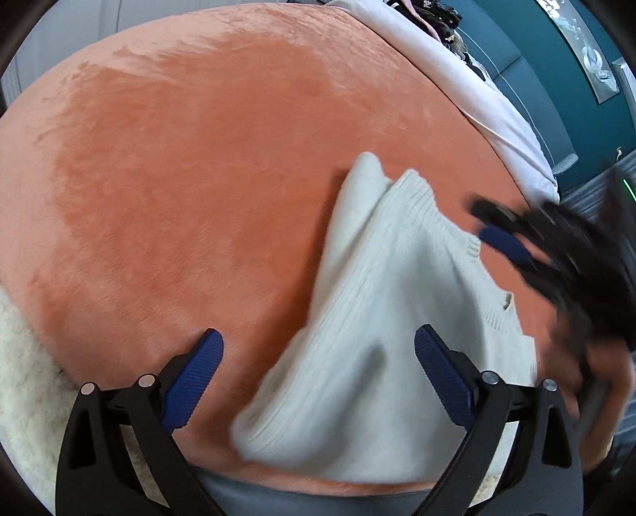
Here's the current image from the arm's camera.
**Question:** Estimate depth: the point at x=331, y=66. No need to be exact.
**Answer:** 27 cm.

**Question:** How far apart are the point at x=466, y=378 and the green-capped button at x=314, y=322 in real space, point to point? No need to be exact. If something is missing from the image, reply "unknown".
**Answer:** unknown

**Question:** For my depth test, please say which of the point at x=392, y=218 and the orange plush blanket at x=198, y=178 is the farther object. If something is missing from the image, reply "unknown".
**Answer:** The point at x=392, y=218.

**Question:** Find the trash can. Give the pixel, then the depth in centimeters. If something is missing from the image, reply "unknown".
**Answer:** unknown

